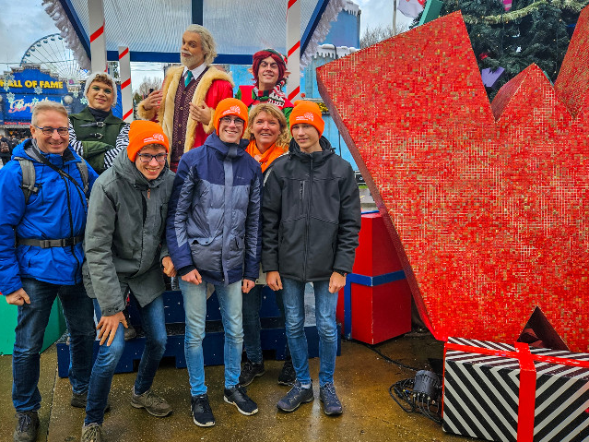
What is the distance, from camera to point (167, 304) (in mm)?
3622

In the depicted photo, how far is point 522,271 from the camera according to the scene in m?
3.25

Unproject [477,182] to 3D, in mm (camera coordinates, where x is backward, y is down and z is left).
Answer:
(-3278, -282, -1322)

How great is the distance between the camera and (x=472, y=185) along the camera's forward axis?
3.28 metres

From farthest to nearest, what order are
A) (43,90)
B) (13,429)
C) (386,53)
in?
(43,90), (386,53), (13,429)

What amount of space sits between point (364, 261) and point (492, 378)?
4.71 feet

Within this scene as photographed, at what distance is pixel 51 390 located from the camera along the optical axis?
3223 mm

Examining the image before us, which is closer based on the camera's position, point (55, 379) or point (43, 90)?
point (55, 379)

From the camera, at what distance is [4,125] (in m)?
49.4

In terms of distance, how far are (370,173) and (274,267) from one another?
1012mm

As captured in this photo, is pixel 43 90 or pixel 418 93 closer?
pixel 418 93

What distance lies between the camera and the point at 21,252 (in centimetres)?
246

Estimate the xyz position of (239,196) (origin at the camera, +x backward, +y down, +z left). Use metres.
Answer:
(-2.78, -0.16, 0.34)

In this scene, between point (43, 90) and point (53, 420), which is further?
point (43, 90)

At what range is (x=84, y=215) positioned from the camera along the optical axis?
2599mm

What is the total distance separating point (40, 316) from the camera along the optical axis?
2.52 metres

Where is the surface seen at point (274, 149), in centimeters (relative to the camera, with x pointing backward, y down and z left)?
(-328, -52, 15)

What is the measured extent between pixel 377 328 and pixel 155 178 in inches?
93.3

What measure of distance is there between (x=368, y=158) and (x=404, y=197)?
38 cm

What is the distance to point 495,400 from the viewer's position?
268 cm

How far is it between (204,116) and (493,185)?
2.23 m

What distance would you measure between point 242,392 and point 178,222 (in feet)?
4.07

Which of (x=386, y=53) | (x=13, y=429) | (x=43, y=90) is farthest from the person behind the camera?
(x=43, y=90)
